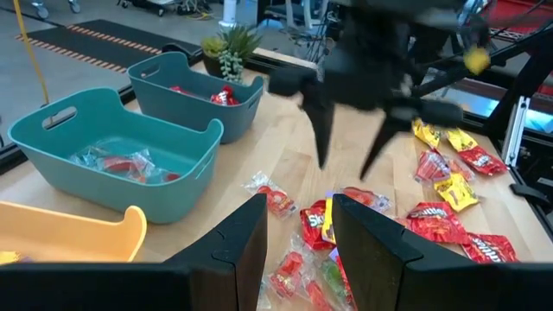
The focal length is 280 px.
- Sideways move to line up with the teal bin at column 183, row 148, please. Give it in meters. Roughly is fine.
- 0.15 m to the left
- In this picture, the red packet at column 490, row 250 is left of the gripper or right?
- right
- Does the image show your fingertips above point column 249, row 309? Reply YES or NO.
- YES
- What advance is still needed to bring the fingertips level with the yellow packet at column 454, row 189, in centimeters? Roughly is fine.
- ~30 cm
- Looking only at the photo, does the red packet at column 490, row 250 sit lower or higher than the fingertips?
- lower
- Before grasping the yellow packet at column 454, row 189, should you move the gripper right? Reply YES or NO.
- YES
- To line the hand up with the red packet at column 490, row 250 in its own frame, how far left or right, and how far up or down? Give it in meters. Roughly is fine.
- 0.26 m to the right, 0.18 m down
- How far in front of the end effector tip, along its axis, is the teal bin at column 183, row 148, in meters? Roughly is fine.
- ~0.28 m
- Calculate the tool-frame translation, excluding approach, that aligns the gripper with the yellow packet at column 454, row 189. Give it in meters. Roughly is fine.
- 0.27 m to the right, 0.14 m down
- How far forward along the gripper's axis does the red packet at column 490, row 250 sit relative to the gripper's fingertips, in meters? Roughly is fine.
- ~0.20 m
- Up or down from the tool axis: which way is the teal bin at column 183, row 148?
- down
